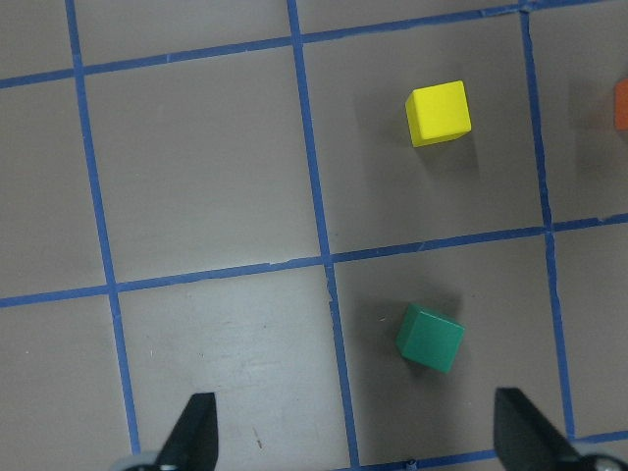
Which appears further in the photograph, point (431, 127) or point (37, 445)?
point (37, 445)

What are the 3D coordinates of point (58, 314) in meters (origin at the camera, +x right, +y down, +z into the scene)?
(-0.284, 0.085, 0.501)

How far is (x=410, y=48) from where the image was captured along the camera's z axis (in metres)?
0.48

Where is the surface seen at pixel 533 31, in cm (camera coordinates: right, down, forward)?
(23.0, -21.9, 48.3)

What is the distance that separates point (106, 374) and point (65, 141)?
25.9cm

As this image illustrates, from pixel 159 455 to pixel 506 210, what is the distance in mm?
457

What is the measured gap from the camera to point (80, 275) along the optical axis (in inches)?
19.64

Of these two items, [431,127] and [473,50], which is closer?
[431,127]

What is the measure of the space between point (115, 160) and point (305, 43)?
24.1cm

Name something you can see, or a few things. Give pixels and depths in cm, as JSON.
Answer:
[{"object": "green cube", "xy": [431, 337], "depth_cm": 44.5}, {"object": "yellow cube", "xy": [438, 112], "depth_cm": 43.8}]

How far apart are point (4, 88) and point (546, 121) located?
1.923 ft

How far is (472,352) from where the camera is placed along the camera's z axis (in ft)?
1.63

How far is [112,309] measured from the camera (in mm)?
500

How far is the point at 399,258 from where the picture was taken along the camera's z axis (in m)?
0.49

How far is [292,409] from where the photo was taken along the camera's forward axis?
0.50 meters

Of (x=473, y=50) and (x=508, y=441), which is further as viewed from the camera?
(x=473, y=50)

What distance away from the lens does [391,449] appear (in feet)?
1.65

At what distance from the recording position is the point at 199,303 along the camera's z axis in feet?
1.64
